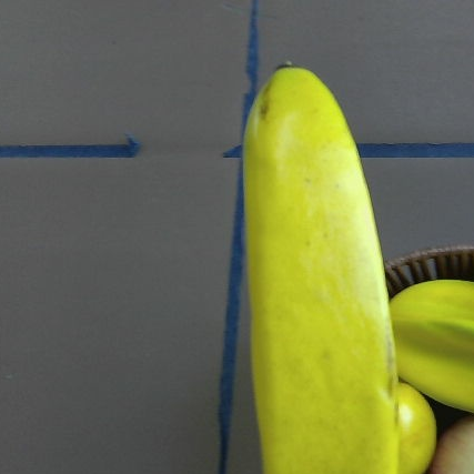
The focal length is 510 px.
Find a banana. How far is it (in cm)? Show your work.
Location: (324, 376)
Opposite edges: (250, 303), (386, 296)
Size in the image = √((386 − 250)² + (303 − 296)²) = 136 px
True size ≈ 3.2 cm
Depth = focal length × true size ÷ size in the image = 510 × 3.2 ÷ 136 = 12.0 cm
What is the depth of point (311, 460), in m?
0.114
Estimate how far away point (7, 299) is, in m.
0.408
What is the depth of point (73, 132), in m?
0.417
